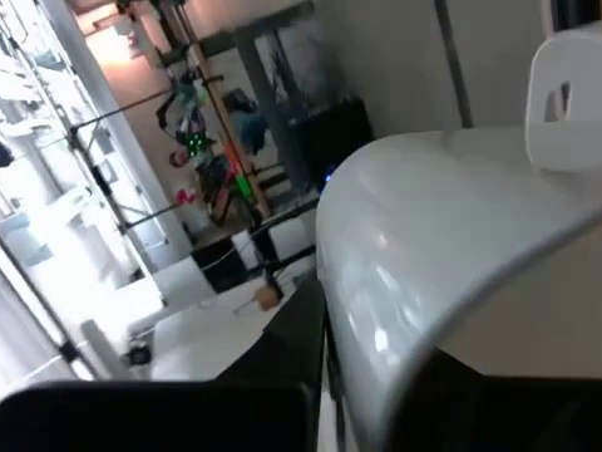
Please compute the straight-line distance between pixel (152, 152) and pixel (302, 188). Answer in cm. Return JSON.
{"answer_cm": 216}
Please compute the straight-line distance between pixel (291, 334) and pixel (237, 26). Answer in cm. Return JSON.
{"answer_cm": 290}
Please compute the straight-line distance between pixel (99, 312) and pixel (375, 25). Answer in cm. Return JSON.
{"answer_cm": 400}
What's the depth to pixel (99, 312) in cm? Return JSON.
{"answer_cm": 439}
Find the distance between pixel (237, 26) and the camera. Answer in cm. Return JSON.
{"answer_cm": 262}
